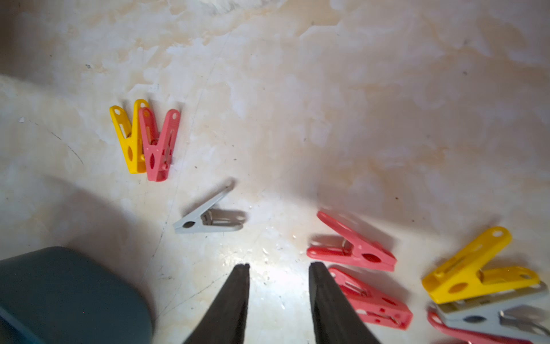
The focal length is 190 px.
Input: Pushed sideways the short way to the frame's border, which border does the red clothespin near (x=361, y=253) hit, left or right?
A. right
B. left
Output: A
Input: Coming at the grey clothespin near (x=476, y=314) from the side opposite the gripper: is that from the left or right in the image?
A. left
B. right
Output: B
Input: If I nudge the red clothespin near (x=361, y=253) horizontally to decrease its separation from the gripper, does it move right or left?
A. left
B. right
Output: A
